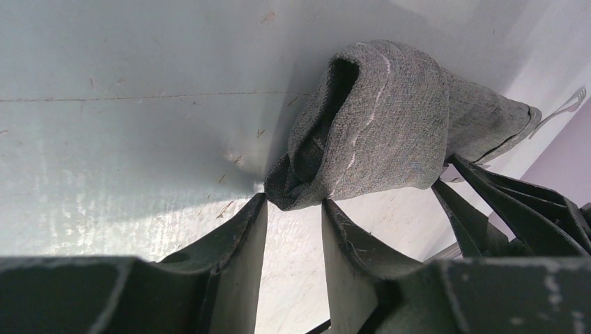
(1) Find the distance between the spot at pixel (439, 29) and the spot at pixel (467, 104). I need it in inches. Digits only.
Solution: 1.9
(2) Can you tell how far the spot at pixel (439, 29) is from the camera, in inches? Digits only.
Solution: 6.5
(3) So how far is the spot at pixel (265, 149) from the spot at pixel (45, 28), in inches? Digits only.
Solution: 3.4
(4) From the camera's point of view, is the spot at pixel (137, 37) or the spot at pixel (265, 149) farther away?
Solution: spot at pixel (265, 149)
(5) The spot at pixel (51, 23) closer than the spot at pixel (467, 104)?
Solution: yes
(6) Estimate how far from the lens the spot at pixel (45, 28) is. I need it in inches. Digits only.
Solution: 2.9
